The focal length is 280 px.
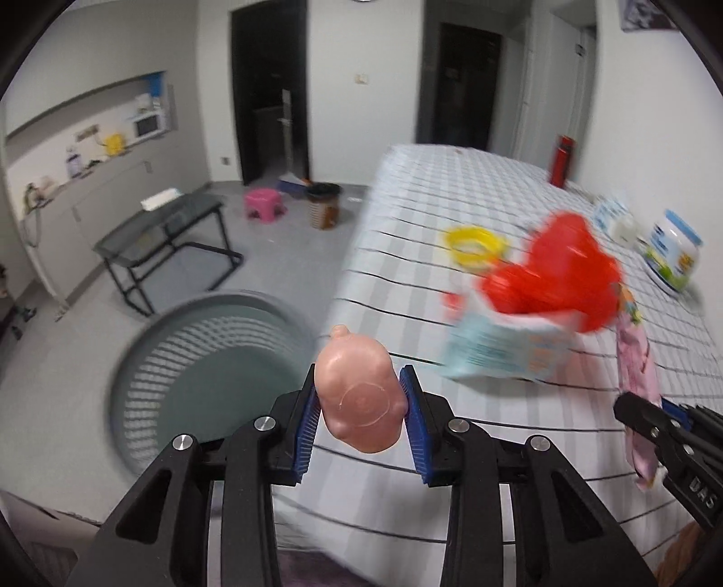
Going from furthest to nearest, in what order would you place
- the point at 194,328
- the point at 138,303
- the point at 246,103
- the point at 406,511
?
1. the point at 246,103
2. the point at 138,303
3. the point at 194,328
4. the point at 406,511

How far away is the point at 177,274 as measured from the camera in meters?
1.482

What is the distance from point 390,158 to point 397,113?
1.566m

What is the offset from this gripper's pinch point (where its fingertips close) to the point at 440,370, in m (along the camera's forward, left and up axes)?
(0.088, -0.065, -0.021)

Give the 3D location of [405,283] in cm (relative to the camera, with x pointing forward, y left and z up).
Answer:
(29.8, -4.7, 2.1)

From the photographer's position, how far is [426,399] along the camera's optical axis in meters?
0.093

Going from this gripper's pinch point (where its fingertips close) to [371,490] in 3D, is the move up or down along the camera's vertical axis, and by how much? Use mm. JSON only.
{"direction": "down", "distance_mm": 87}

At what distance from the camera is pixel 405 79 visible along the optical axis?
5.299ft

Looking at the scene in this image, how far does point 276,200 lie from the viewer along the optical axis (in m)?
1.894

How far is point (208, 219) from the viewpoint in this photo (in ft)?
6.583

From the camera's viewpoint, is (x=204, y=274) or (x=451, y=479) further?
(x=204, y=274)

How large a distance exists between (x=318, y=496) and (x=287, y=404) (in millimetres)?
104

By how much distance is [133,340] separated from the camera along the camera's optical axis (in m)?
0.257

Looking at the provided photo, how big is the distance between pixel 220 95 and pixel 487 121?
3.093 m

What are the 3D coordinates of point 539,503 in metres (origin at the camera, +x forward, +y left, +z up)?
(0.042, -0.042, -0.047)

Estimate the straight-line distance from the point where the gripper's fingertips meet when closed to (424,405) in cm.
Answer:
4.7

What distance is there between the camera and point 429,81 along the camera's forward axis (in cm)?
244.4

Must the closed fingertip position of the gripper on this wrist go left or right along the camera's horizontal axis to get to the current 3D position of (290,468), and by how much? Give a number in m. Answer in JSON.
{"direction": "left", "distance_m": 0.019}

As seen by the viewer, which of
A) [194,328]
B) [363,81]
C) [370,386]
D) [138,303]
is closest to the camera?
[370,386]

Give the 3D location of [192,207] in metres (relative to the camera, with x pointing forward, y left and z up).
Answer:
(1.243, 0.923, 0.520)

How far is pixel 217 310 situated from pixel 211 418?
7.57 inches

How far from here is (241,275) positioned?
1.492 meters

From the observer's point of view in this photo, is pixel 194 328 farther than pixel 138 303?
No

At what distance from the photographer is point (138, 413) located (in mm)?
240

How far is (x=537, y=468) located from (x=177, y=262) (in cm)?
203.8

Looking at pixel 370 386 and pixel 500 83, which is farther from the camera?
pixel 500 83

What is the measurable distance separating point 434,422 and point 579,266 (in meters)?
0.142
